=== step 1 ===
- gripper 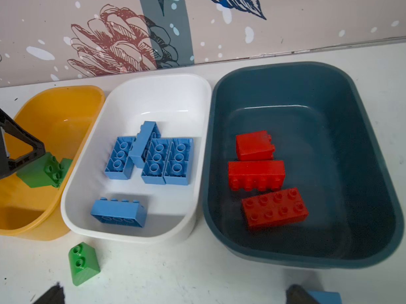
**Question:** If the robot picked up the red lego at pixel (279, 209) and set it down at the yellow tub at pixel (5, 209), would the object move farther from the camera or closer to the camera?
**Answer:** Farther.

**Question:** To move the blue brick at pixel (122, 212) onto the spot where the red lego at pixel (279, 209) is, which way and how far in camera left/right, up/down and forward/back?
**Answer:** Right: 7.0 in, up: 0.4 in, back: 1.1 in.

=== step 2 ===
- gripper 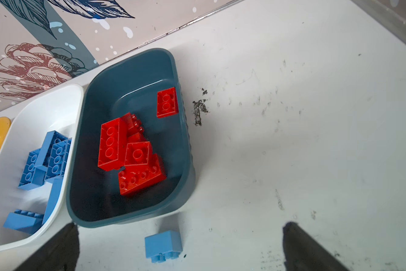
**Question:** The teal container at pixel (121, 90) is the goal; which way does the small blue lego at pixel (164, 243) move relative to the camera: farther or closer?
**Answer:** Farther.

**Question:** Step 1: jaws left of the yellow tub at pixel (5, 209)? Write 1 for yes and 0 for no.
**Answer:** 0

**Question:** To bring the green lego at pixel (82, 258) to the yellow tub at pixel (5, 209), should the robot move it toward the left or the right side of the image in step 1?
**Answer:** Left.

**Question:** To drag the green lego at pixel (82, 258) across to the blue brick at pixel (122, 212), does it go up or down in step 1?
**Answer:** Up.

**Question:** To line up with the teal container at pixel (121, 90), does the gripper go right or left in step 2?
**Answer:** Left.

